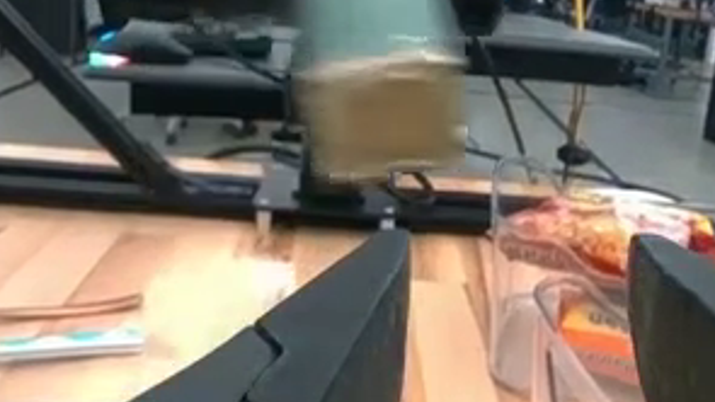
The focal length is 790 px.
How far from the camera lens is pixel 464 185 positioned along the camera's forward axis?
0.741m

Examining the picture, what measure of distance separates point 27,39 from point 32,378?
11.73 inches

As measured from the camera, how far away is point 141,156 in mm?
667

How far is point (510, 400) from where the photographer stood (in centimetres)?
45.0

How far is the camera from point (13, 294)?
20.99 inches

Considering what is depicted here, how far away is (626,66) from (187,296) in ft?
2.441

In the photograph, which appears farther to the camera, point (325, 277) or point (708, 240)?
point (708, 240)

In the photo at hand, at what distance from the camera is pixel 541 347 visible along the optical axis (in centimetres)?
45.4

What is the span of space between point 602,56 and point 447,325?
64.6 centimetres

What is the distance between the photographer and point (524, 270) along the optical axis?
47.2cm

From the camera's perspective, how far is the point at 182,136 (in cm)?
97.8

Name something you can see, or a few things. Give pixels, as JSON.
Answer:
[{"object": "jar", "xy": [379, 39]}]

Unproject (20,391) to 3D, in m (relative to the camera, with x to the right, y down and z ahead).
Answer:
(-0.171, 0.096, 0.441)

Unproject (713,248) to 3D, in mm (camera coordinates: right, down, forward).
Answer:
(217, 29, 460)

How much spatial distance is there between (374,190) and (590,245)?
0.289 metres

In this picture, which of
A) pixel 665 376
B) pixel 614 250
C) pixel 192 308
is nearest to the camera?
pixel 665 376

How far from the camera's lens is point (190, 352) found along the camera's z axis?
1.583ft

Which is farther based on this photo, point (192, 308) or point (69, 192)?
point (69, 192)
